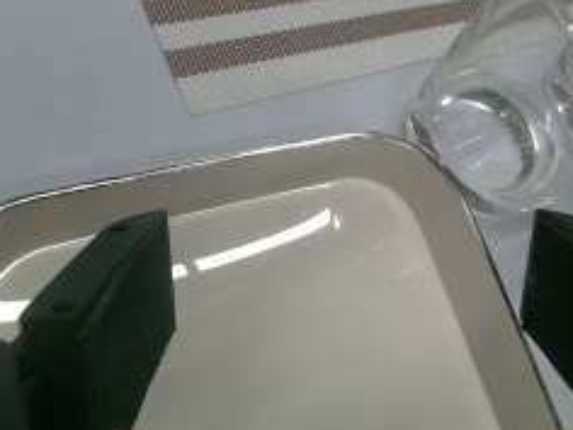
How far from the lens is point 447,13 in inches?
9.09

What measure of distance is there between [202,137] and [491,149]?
11.0 cm

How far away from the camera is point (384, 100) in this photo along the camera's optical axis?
205 millimetres

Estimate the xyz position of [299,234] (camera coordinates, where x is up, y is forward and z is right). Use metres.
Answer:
(-0.006, 0.170, 0.004)

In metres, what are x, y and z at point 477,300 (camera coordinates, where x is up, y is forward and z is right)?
(-0.027, 0.165, 0.060)

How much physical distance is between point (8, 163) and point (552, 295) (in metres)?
0.149

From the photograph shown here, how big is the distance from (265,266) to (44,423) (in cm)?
10.0

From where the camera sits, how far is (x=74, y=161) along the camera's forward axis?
16.4 cm

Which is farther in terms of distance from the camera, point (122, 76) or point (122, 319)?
point (122, 76)

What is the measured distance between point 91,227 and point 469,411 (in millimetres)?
128

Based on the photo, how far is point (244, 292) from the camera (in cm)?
16.1

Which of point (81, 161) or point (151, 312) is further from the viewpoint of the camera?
point (81, 161)

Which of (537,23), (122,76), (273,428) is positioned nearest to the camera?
(537,23)

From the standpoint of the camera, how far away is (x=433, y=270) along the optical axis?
17.7cm

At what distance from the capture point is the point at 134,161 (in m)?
0.169

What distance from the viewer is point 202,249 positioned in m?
0.161

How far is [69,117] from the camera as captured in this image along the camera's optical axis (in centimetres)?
16.8

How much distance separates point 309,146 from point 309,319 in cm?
5.3

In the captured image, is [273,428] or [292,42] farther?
[292,42]

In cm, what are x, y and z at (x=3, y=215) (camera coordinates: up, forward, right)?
(0.0, 12.6, -6.7)

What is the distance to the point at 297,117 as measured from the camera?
19.1 cm

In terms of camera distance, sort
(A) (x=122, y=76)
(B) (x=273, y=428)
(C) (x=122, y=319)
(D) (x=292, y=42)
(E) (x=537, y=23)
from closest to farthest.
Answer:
(C) (x=122, y=319), (E) (x=537, y=23), (B) (x=273, y=428), (A) (x=122, y=76), (D) (x=292, y=42)

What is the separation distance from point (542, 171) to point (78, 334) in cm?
18.9
